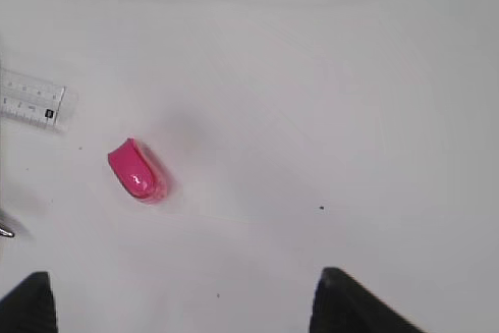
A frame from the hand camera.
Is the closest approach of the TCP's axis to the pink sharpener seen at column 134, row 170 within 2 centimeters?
No.

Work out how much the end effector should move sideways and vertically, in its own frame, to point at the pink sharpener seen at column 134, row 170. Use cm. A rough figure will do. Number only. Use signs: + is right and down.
[-2, 4]

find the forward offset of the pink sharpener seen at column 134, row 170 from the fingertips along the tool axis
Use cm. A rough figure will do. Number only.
15

